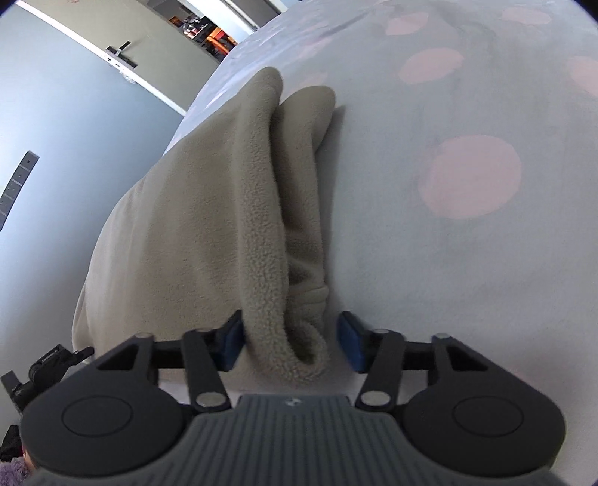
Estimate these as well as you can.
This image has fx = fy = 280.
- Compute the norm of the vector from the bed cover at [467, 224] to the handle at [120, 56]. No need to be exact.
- The distance is about 196 cm.
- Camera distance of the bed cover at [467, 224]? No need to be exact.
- 10 cm or so.
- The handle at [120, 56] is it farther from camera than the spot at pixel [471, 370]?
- yes
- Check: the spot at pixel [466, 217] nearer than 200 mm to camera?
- yes
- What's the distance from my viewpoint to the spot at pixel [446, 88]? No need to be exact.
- About 14 cm.
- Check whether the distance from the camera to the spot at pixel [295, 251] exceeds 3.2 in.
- yes
